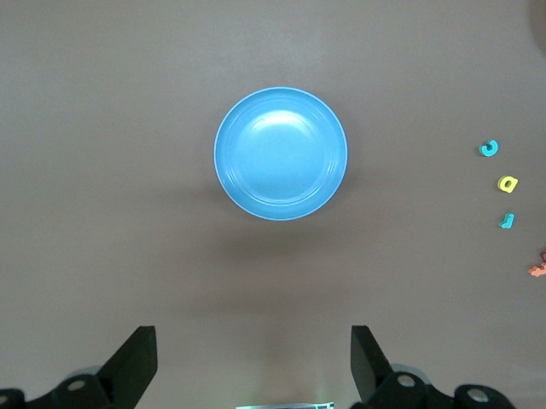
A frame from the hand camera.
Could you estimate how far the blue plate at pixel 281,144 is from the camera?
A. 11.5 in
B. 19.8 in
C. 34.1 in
B
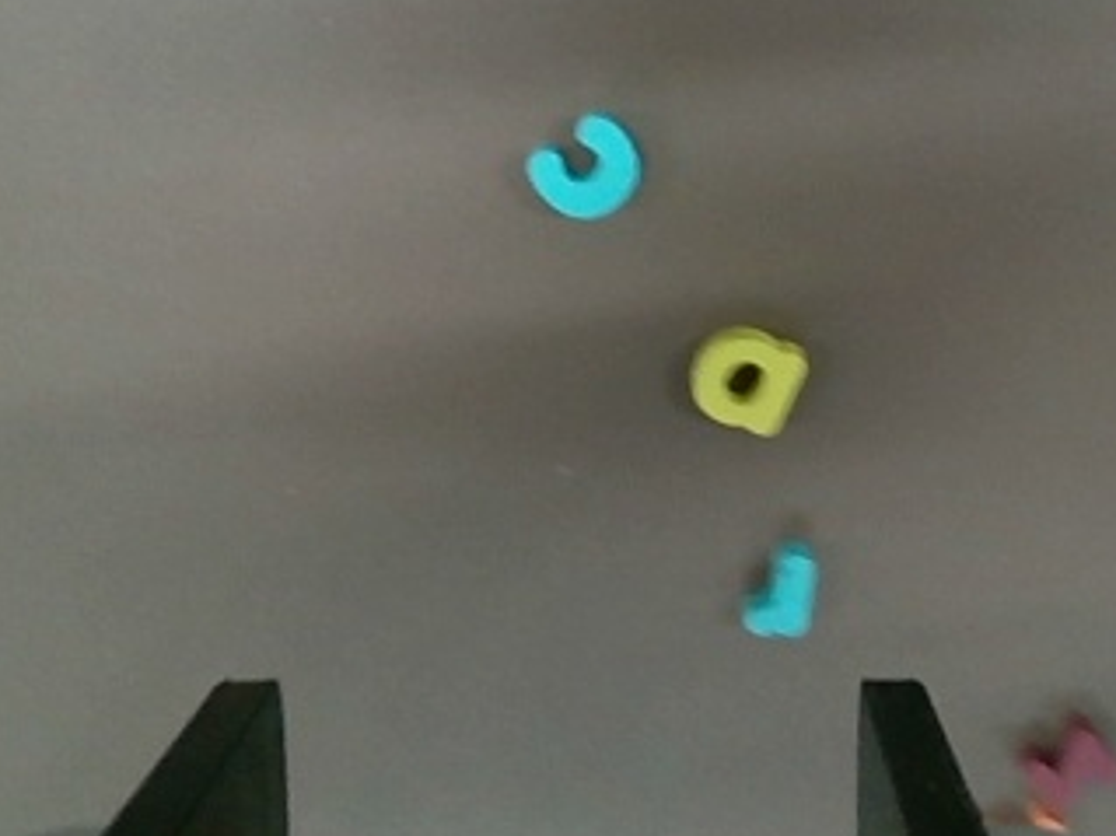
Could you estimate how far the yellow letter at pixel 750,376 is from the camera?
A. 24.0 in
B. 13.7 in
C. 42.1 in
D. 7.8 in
B
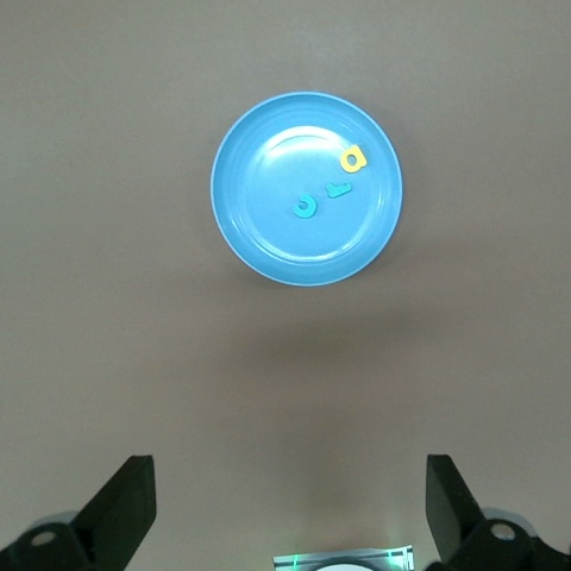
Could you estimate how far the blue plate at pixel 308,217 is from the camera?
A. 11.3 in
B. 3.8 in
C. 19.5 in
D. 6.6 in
C
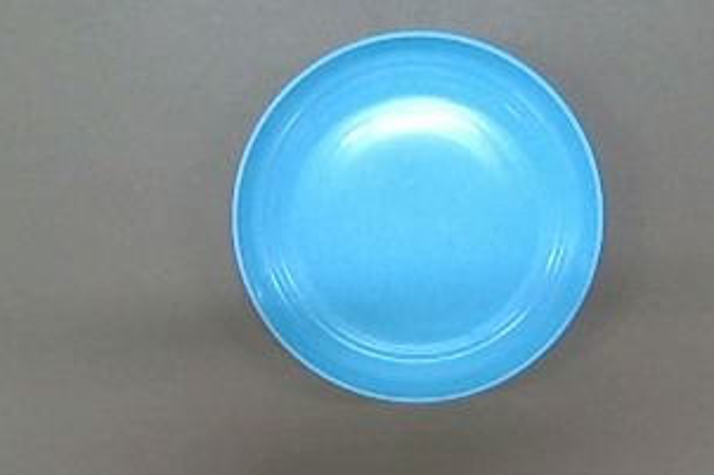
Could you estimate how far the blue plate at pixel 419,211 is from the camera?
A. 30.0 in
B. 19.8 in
B
